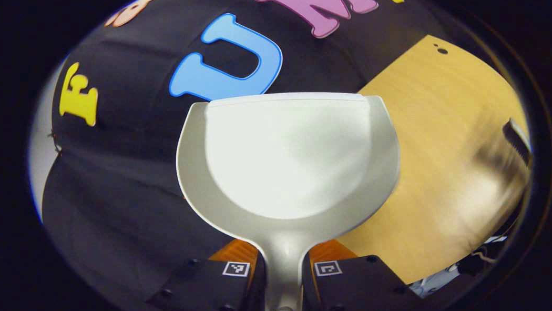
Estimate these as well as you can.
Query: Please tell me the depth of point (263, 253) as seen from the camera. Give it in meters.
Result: about 0.094 m
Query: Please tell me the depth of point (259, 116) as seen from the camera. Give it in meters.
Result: about 0.153 m
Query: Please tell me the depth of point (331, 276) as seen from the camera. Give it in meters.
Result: about 0.057 m
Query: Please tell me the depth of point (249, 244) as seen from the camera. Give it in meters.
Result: about 0.101 m
